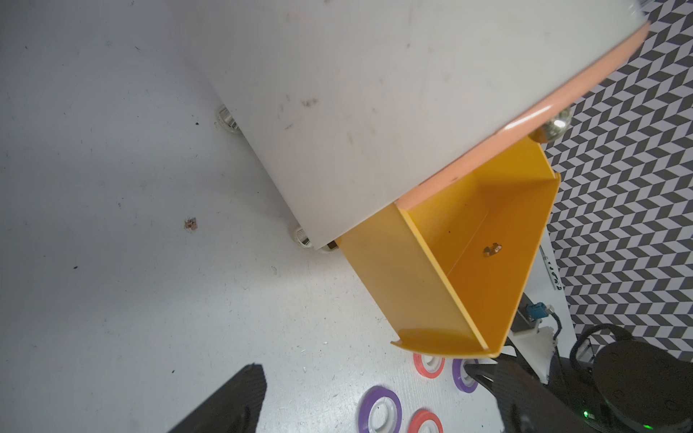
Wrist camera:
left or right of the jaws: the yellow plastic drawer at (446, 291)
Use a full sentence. Relative to the end effector, the yellow plastic drawer at (446, 291) falls on the right.
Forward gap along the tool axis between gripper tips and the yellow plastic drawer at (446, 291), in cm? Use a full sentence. In the gripper's forward direction, the gap from the tips to the yellow plastic drawer at (446, 291) measures 3.3 cm.
